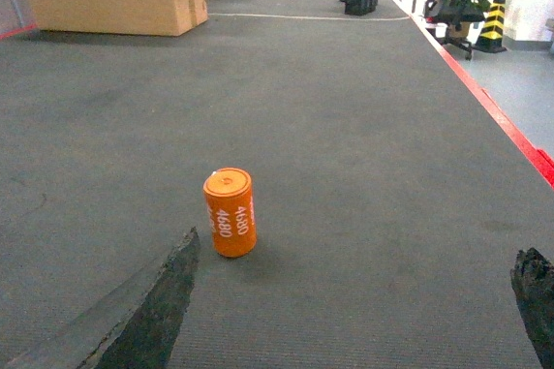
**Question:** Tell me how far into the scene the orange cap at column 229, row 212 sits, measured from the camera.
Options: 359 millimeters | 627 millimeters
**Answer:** 359 millimeters

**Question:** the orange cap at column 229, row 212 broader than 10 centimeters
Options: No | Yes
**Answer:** No

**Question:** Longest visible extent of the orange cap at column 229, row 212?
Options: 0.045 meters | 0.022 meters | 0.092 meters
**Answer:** 0.092 meters

